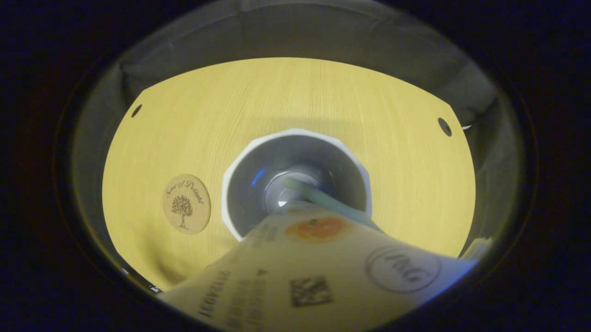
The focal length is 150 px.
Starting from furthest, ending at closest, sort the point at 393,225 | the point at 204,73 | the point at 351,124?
the point at 204,73
the point at 351,124
the point at 393,225

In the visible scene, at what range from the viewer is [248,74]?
22.2 cm

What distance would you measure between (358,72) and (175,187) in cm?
40.6

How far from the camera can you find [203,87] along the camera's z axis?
21.5cm

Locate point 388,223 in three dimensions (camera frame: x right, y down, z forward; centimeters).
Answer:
(11.4, 7.6, 14.8)

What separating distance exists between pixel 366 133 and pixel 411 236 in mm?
179

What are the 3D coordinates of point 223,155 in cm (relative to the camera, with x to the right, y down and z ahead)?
(-9.3, -2.2, 17.3)

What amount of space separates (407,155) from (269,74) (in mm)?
284

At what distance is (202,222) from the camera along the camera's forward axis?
0.476ft

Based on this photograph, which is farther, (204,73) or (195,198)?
(204,73)

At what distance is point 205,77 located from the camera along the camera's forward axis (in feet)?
0.746

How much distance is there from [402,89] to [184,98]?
47.6cm

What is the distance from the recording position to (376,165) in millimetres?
170

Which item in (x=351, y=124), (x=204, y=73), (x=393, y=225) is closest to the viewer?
(x=393, y=225)

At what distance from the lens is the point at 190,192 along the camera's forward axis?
0.504 feet

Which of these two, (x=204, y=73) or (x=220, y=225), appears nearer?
(x=220, y=225)

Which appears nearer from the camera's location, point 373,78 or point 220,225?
point 220,225

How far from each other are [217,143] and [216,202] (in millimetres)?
88

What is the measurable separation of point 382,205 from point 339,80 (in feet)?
0.805

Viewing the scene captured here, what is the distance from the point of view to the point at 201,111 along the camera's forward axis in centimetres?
19.5

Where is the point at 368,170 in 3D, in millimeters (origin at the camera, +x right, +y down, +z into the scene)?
(89, 0, 168)

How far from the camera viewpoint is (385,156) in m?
0.173

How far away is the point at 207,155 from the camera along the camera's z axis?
0.172 m
